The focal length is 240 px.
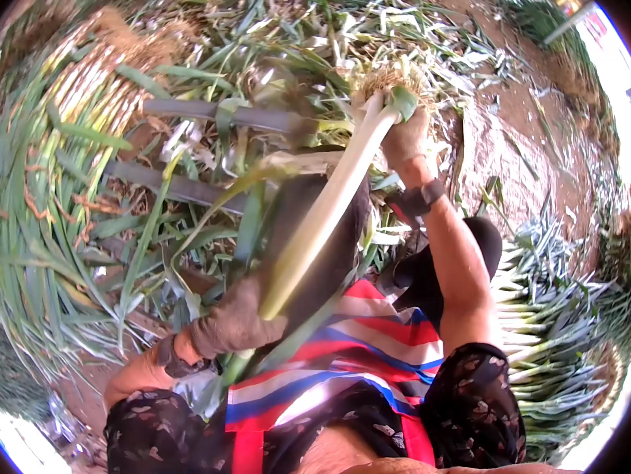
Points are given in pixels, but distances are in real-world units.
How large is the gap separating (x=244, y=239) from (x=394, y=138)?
0.306 m

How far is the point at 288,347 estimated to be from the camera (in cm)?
31.6

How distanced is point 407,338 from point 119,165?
0.733m

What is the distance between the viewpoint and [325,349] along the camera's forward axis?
1.039 ft

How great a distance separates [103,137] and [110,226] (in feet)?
0.739

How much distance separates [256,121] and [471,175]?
84.6cm

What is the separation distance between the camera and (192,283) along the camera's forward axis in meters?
0.418

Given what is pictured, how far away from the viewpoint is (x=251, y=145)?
2.364ft

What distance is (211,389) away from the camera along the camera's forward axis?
28.7 centimetres

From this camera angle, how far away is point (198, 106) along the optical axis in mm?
422

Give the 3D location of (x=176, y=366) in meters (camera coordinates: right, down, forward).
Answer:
(-0.166, 0.160, 0.229)

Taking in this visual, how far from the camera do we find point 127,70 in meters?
0.343

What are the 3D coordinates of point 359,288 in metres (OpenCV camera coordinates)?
(0.077, 0.091, 0.415)

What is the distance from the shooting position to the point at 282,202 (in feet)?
1.353

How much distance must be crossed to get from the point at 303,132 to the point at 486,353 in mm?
460

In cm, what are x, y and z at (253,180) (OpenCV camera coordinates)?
(-10.7, -9.7, 40.1)

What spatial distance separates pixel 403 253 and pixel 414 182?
1.769ft

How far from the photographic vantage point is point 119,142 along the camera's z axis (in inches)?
16.11
